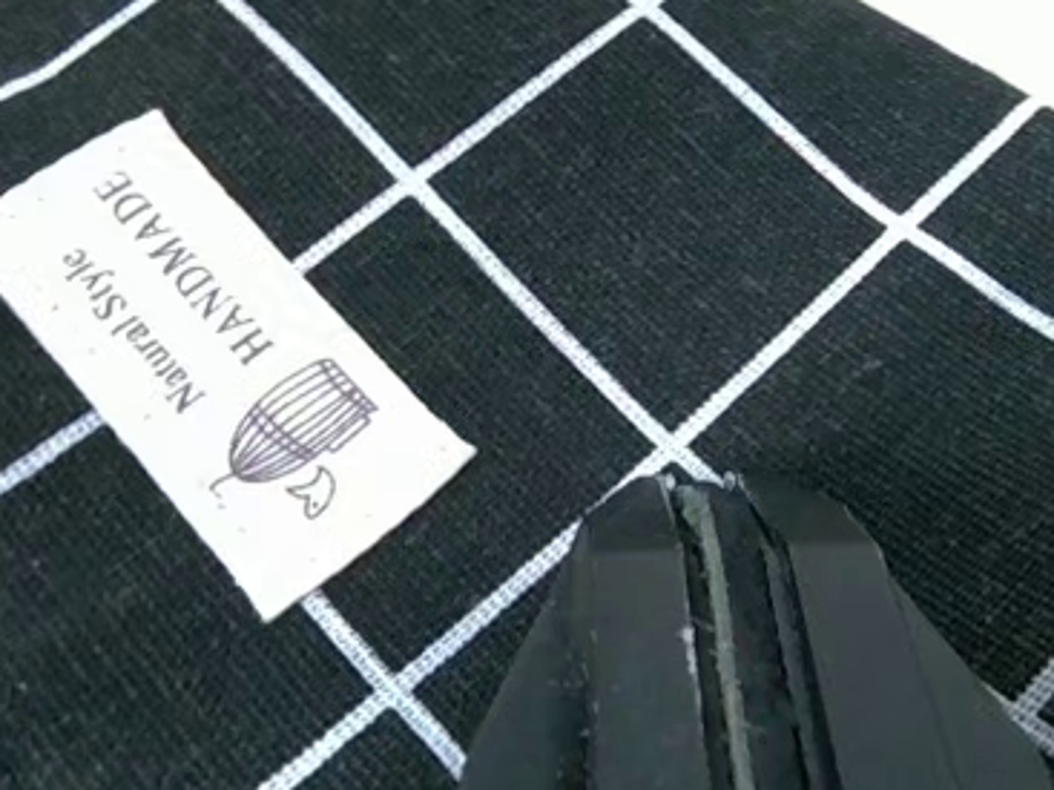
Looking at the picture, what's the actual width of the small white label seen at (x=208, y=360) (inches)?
Around 0.9in across.
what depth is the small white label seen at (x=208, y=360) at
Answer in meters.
That's 0.109m.
